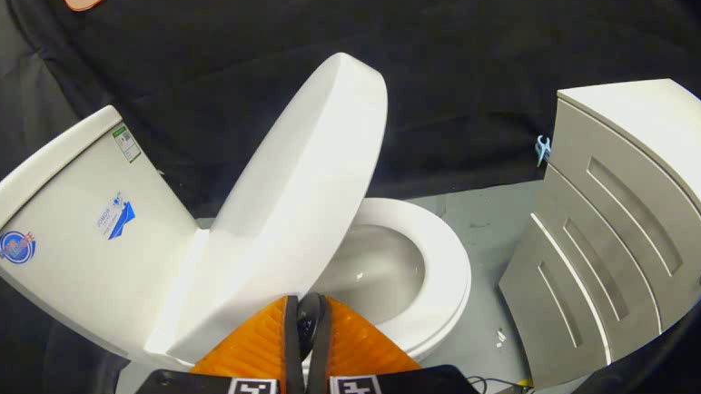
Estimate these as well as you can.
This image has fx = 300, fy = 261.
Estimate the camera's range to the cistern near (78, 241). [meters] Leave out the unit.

0.277

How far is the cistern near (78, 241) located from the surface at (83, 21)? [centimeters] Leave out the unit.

107.2

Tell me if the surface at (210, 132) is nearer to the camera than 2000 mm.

yes

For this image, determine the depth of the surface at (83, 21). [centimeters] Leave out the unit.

55.7

